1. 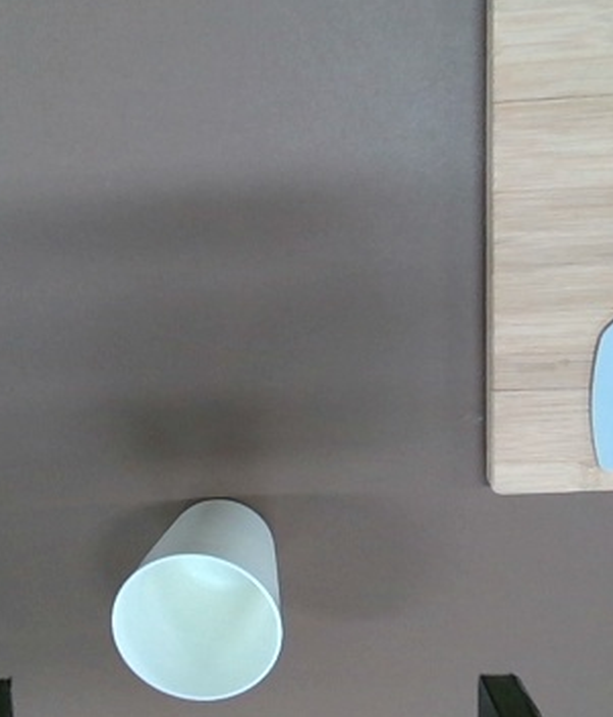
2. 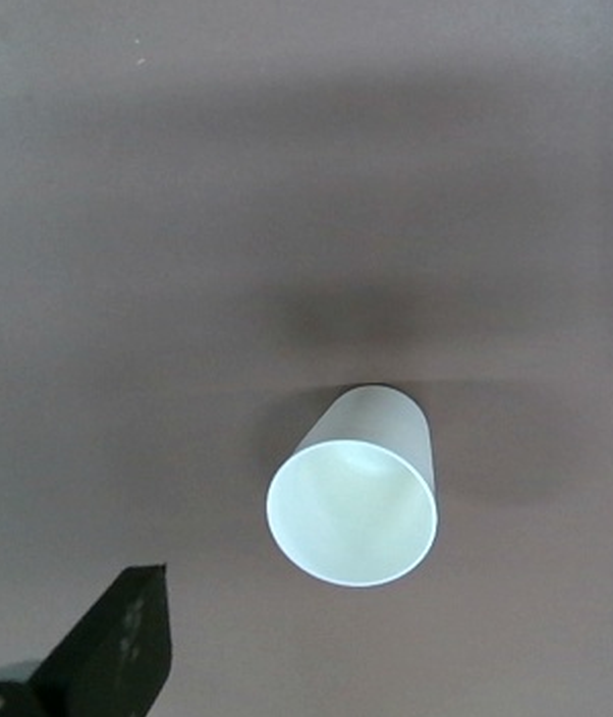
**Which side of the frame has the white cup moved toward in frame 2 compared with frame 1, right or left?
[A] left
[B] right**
B

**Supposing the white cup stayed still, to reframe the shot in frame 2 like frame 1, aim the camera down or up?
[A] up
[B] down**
A

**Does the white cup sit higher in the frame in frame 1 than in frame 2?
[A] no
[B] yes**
A

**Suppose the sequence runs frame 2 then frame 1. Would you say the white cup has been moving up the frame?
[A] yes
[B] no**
B

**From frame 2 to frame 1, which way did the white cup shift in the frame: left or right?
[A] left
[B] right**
A

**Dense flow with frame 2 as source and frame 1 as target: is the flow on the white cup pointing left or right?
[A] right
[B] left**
B

